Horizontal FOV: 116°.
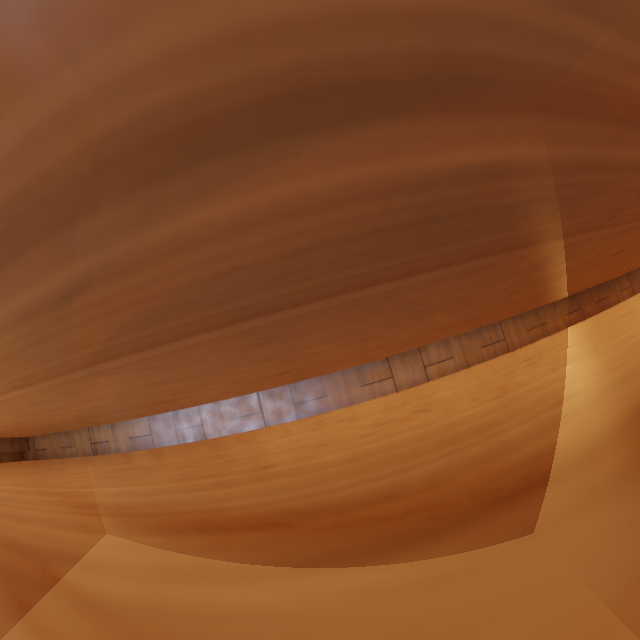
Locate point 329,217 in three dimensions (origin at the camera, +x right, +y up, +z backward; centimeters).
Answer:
(0.5, 5.4, -16.0)

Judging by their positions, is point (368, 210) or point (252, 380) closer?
point (368, 210)

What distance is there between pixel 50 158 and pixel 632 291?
7.167 feet

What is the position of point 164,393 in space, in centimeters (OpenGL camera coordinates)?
(-34.1, -16.1, -62.3)

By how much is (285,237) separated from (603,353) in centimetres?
33.1

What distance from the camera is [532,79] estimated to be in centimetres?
8.0

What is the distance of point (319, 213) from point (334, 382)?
1.066 m

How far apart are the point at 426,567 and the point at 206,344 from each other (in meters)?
0.316

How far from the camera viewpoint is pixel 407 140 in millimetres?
113

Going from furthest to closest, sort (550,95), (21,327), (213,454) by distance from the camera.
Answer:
(213,454)
(21,327)
(550,95)

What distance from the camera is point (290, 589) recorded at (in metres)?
0.065

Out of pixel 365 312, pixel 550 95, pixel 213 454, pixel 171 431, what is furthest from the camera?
pixel 171 431

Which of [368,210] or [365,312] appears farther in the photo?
[365,312]

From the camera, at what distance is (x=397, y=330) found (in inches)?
23.75

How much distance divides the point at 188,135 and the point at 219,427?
1.231m

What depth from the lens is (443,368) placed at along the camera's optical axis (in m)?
1.164

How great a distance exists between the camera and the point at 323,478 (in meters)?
0.190

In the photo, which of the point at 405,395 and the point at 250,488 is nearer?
the point at 250,488

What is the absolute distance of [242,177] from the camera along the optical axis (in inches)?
4.47

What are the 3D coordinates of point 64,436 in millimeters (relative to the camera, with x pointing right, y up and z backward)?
(-1313, -599, -1171)

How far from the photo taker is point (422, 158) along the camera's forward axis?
0.416 feet

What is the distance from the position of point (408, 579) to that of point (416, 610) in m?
0.014

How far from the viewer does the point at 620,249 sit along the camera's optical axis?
471 millimetres
